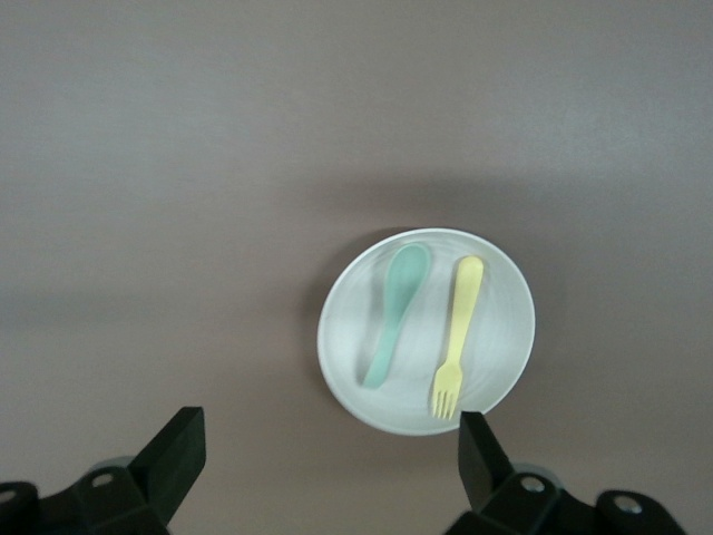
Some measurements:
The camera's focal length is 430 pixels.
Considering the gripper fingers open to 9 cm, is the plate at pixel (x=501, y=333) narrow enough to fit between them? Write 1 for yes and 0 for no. 0
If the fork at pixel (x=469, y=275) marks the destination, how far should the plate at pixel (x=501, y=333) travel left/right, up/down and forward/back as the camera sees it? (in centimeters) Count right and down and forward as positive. (-3.7, -5.6, -2.2)
